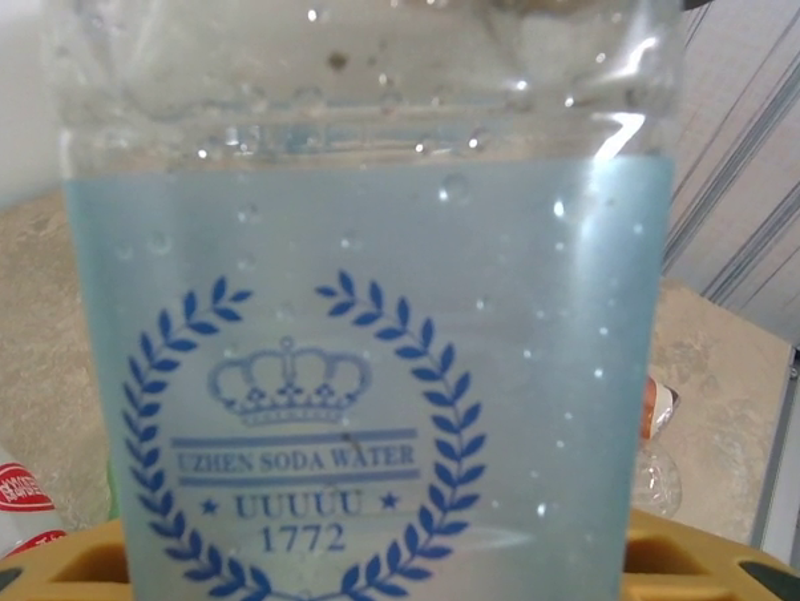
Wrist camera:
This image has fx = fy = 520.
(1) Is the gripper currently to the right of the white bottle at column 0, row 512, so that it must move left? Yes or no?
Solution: Yes.
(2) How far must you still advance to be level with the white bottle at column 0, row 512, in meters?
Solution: 0.133 meters.
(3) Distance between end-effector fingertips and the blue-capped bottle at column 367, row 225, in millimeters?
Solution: 58 millimeters.
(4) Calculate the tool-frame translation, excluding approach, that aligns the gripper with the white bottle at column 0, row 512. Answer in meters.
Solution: 0.203 meters left, 0.147 meters down.
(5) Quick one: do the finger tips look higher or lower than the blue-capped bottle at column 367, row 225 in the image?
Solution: Lower.
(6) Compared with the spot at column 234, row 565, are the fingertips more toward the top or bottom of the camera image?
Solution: Top.
